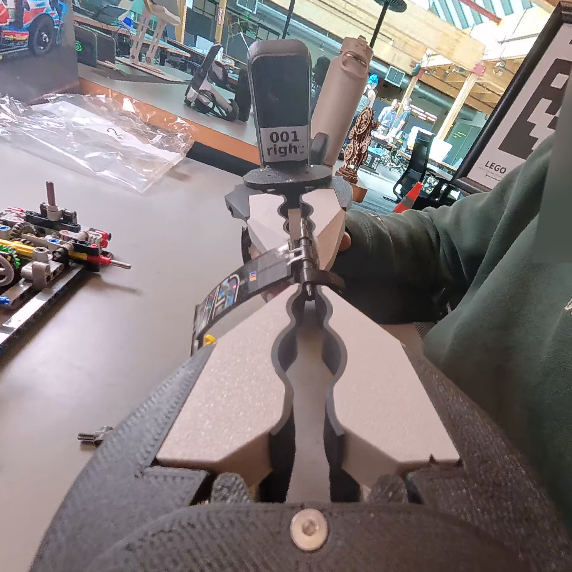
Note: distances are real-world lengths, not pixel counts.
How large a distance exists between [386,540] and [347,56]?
839 millimetres

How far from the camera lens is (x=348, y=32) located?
534.3 centimetres

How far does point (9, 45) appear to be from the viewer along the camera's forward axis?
49.7 centimetres

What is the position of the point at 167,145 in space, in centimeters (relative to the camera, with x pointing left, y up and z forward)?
(19.8, 23.5, 58.1)

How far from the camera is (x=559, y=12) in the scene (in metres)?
0.54

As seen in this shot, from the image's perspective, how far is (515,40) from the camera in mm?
4838

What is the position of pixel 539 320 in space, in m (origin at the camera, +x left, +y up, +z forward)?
(-0.207, -0.029, 0.233)

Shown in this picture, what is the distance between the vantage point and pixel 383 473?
2.36 inches

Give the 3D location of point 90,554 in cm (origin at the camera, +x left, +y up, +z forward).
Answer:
(3.1, -4.4, 4.9)

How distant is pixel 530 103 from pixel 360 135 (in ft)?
1.02

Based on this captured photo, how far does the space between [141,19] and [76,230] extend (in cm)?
103.2

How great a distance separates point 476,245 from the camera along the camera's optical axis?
36.5 cm

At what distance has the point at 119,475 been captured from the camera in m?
0.06

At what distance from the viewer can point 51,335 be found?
219 millimetres

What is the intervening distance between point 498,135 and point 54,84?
0.79 m

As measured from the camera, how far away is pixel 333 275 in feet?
0.51

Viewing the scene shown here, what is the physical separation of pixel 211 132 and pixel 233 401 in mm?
658

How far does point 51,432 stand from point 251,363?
0.15 m
